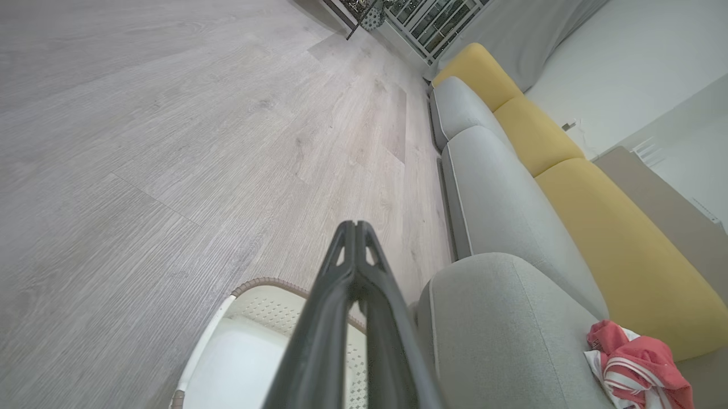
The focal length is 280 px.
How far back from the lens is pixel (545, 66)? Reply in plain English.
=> From the lens, pixel (545, 66) is about 315.0 centimeters away.
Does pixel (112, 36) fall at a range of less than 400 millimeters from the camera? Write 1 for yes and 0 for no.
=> 0
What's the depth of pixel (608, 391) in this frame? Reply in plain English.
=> Pixel (608, 391) is at a depth of 44.2 centimeters.
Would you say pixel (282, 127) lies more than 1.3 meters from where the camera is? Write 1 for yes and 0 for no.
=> 0
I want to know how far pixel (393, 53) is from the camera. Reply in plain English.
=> In this image, the depth of pixel (393, 53) is roughly 295.8 centimeters.
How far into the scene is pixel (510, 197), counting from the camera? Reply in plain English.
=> The range from the camera to pixel (510, 197) is 110.4 centimeters.
